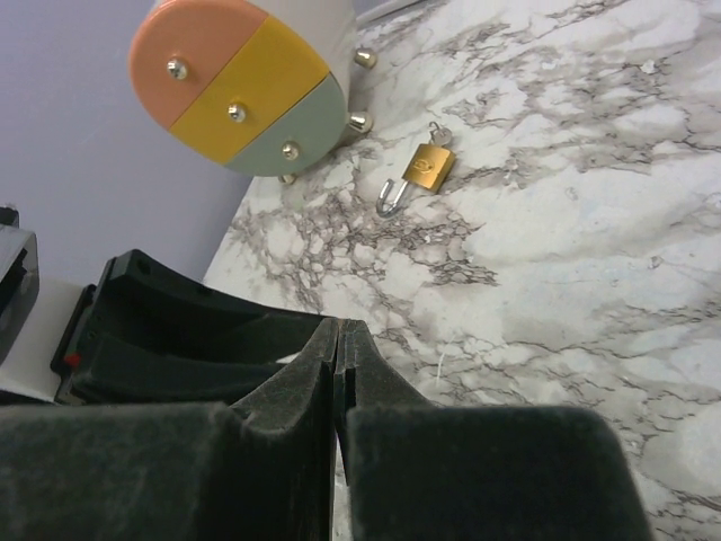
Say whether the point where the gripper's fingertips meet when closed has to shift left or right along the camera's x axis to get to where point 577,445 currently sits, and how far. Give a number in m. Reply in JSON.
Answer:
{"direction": "right", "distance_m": 0.023}

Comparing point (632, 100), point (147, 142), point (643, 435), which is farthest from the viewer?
point (147, 142)

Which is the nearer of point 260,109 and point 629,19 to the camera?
point 629,19

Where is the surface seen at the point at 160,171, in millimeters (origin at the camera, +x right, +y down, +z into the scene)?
(-328, -164, 716)

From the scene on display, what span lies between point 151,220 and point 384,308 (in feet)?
1.639

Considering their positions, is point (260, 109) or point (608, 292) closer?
point (608, 292)

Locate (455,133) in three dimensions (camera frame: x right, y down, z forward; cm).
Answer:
(9.1, -13.5, 43.1)

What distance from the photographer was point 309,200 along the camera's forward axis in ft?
1.940

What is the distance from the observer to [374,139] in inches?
20.96

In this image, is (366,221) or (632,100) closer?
(632,100)

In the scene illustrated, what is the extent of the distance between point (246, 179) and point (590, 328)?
664 millimetres

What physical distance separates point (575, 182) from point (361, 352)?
0.272 m

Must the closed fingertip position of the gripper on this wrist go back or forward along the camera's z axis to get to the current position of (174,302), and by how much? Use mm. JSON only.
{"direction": "forward", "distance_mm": 77}

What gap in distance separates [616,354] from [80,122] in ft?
2.395

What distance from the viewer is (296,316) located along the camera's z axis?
0.806 feet

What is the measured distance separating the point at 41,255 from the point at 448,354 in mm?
631

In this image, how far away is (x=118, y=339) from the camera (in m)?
0.188

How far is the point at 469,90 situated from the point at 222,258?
18.52 inches

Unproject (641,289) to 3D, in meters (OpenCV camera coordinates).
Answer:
(0.164, 0.010, 0.258)

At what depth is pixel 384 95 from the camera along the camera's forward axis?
1.831 ft

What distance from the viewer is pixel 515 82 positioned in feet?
1.311

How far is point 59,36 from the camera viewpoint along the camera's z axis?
60.4cm

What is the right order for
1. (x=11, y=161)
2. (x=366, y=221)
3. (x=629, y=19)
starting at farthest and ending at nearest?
1. (x=11, y=161)
2. (x=366, y=221)
3. (x=629, y=19)

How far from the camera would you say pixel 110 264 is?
8.61 inches

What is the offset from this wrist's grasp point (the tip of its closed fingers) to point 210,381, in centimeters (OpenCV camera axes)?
(-6.3, 3.2, 5.4)

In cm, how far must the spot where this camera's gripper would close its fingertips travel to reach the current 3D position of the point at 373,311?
26.9

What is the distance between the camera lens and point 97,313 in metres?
0.200
